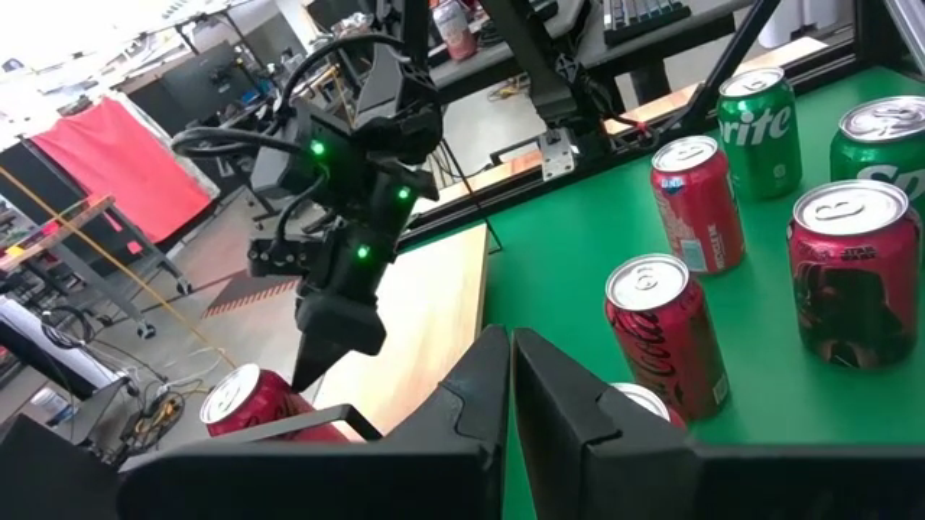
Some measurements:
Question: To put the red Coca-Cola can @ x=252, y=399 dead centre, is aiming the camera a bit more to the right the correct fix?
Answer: no

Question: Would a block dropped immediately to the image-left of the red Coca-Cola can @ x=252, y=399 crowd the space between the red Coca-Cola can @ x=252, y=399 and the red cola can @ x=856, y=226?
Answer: no

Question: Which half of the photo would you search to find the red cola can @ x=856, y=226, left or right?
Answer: right

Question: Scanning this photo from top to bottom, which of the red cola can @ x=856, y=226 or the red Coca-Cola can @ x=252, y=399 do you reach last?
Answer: the red Coca-Cola can

